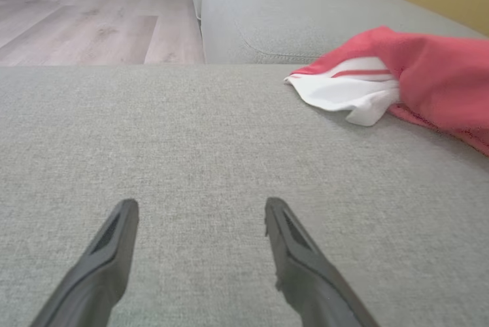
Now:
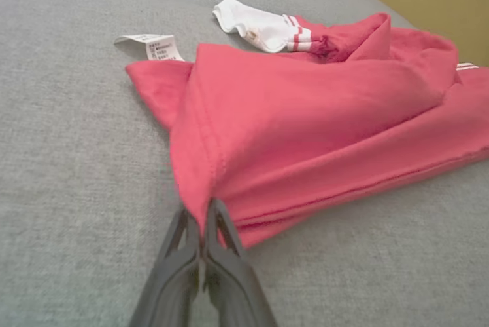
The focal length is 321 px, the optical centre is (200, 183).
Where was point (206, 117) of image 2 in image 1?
hidden
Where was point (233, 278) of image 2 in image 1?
on the gripper
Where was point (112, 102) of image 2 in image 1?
[184, 200]
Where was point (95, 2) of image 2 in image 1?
[151, 89]
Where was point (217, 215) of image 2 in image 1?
moved
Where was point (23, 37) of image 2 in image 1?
[95, 143]
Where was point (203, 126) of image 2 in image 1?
hidden
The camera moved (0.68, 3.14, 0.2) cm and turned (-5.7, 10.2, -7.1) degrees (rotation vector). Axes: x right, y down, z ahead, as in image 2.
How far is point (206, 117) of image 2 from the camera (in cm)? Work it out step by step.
In image 1: hidden, so can't triangulate
Depth by eye ≈ 14.3 cm
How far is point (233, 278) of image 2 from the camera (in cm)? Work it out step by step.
In image 1: it moves with the camera, so can't triangulate
Depth by eye ≈ 7.4 cm
